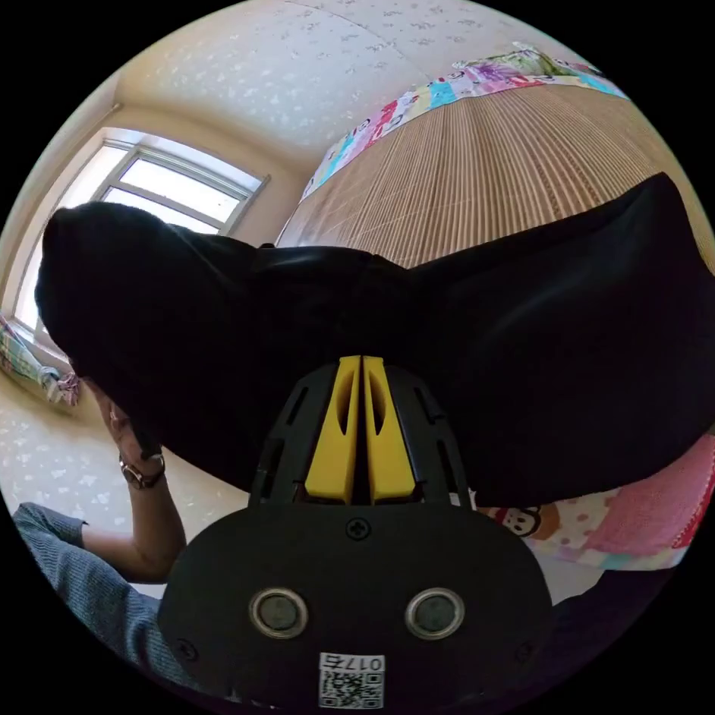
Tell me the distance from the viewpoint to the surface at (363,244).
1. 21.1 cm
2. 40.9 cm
2
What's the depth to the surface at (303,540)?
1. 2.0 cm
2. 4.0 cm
2
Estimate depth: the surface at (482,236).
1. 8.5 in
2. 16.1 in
1
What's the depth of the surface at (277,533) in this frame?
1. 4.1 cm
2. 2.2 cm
1
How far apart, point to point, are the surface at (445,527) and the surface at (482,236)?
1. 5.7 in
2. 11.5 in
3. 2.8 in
2
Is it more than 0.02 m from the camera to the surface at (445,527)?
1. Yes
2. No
1
